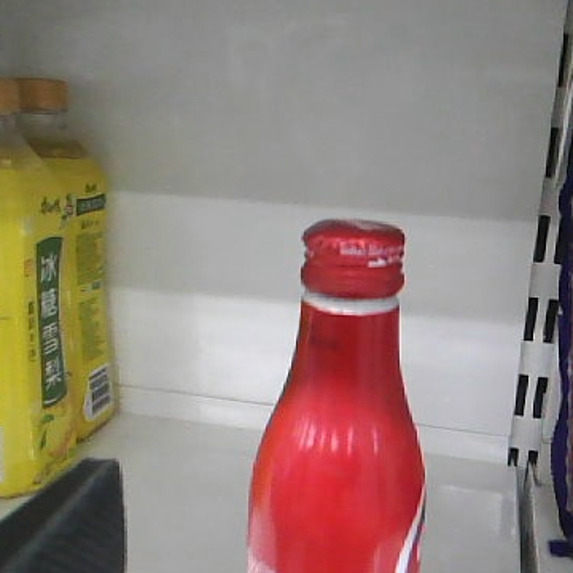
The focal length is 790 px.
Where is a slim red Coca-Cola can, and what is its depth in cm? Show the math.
Position in the image: (338, 503)
Edge pixels: (253, 471), (424, 477)
Size in pixels = √((424 − 253)² + (477 − 471)²) = 171 px
Physical size ≈ 5.0 cm
Depth = focal length × physical size ÷ size in pixels = 790 × 5.0 ÷ 171 = 23.1 cm
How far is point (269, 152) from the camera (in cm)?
49.1
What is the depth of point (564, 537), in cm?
42.4
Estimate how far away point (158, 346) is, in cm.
53.7
